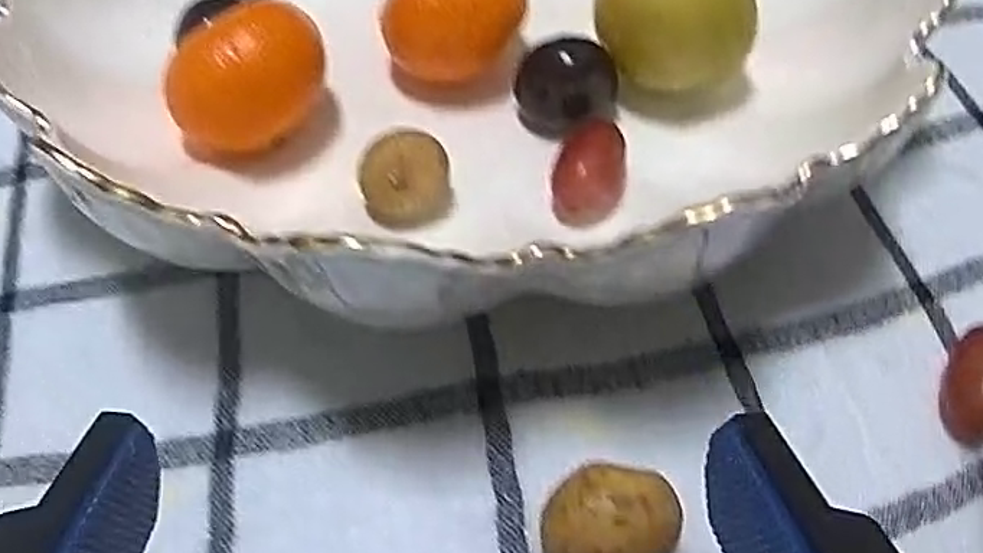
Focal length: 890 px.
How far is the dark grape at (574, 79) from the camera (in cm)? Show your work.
Real size ≈ 3.0 cm
Endpoints: (516, 106), (614, 62)
Apparent size = √((614 - 516)² + (106 - 62)²) = 107 px
Distance from the camera = focal length × real size / apparent size = 890 × 3.0 / 107 = 25.0 cm
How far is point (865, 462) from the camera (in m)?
0.176
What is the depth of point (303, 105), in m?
0.237
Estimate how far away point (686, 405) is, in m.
0.193
